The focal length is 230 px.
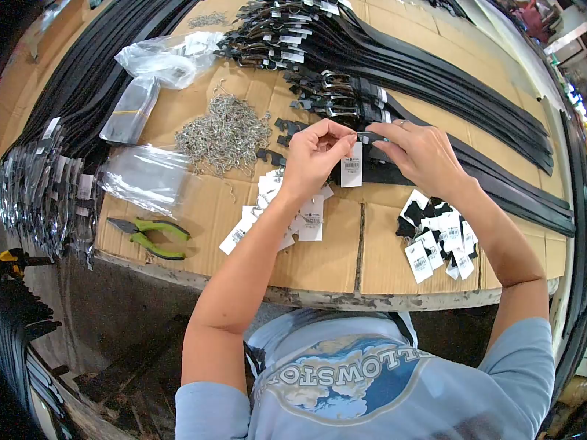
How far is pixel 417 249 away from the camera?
0.347m

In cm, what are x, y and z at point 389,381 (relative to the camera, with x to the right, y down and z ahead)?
(10.1, 18.1, 18.6)

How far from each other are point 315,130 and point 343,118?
12.8 centimetres

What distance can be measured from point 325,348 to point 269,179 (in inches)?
9.97

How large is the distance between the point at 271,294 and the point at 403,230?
0.801 feet

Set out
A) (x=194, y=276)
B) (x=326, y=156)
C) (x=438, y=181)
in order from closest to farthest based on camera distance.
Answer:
1. (x=438, y=181)
2. (x=326, y=156)
3. (x=194, y=276)

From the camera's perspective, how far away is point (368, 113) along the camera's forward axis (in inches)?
12.76

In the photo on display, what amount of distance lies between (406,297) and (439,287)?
7.7cm

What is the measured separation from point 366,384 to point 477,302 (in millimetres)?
359

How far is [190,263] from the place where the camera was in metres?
0.314

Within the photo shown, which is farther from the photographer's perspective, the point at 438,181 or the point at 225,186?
the point at 225,186

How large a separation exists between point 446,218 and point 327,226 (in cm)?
23.1

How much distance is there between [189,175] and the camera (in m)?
0.320

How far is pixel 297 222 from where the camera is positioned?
337 millimetres

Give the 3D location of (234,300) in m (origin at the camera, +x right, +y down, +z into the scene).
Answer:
(-0.077, 0.103, 0.269)

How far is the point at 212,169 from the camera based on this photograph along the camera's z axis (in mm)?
330

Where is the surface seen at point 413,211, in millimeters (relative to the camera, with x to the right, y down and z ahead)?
(212, -14, 359)

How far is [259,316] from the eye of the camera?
1.375 feet

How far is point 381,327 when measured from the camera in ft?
1.073

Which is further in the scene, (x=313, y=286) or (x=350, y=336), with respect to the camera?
(x=313, y=286)

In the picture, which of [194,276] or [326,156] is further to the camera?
[194,276]

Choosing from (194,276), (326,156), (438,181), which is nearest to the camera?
(438,181)

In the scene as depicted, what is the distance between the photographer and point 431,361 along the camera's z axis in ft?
0.560
